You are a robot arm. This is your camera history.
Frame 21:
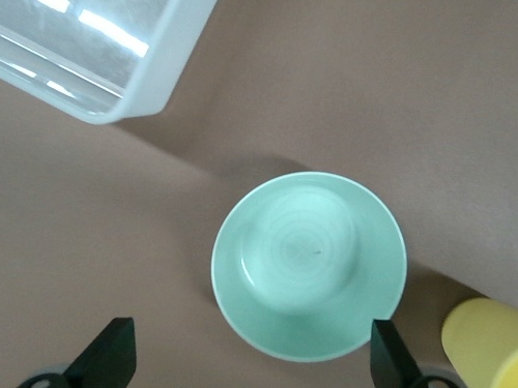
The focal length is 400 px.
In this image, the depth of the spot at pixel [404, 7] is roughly 26.3 centimetres.
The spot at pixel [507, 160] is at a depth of 27.7 centimetres.
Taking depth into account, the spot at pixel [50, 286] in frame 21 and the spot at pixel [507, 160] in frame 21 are 33.5 centimetres apart.
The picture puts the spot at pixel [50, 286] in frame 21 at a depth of 28.7 centimetres.
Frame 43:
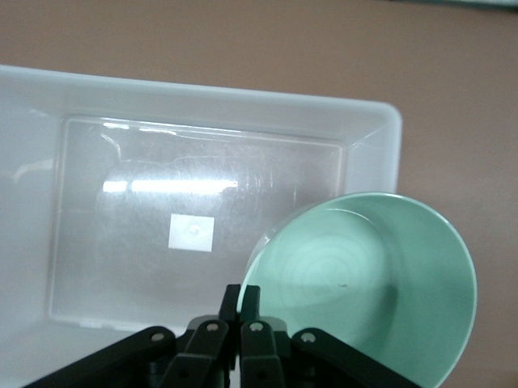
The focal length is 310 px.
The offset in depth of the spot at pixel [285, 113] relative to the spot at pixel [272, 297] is 5.6 centimetres.
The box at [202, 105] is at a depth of 25.7 centimetres.
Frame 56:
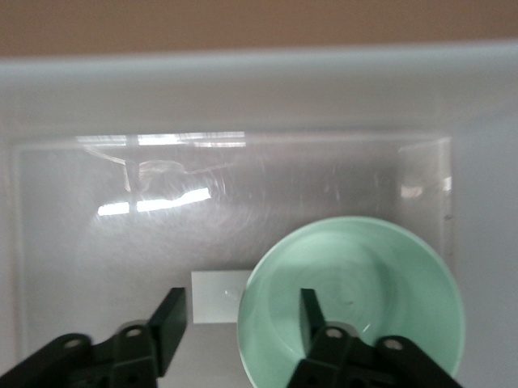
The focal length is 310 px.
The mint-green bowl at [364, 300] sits 21.0 centimetres from the camera.
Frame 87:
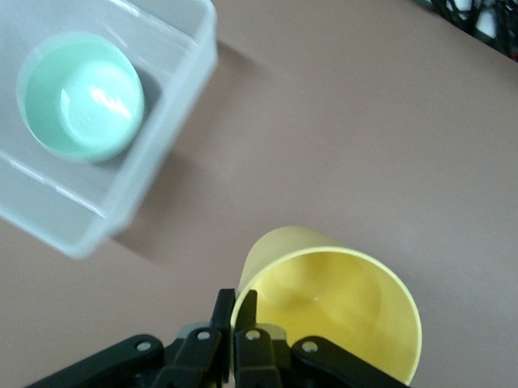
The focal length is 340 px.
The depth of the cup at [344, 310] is 19.8 centimetres.
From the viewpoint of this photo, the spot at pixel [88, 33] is 37.1 centimetres away.
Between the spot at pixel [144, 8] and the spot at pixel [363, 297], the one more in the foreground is the spot at pixel [363, 297].
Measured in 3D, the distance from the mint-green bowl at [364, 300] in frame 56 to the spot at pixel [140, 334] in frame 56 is 15.0 centimetres.
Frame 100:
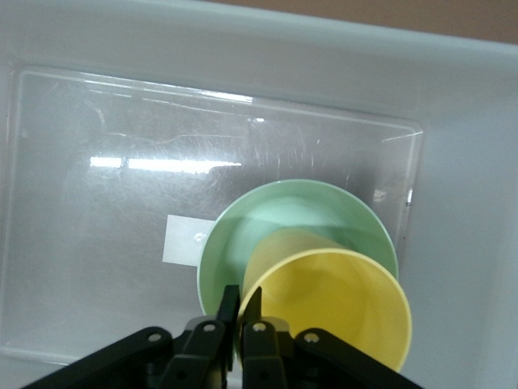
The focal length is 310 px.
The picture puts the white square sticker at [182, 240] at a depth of 23.0 centimetres.
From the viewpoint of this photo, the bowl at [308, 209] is 21.8 centimetres away.
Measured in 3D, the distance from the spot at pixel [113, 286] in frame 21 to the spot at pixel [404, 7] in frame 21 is 27.8 centimetres.
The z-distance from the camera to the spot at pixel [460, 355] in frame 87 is 38.2 centimetres.
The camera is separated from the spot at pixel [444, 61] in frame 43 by 32.8 centimetres.
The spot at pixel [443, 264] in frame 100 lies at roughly 23.3 centimetres from the camera.
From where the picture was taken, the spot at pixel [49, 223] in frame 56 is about 21.0 centimetres away.
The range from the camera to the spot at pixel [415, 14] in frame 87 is 36.6 centimetres.
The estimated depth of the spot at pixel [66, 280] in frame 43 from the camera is 32.1 centimetres.
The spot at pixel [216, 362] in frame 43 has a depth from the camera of 9.5 centimetres.
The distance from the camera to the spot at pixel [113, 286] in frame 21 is 28.7 centimetres.
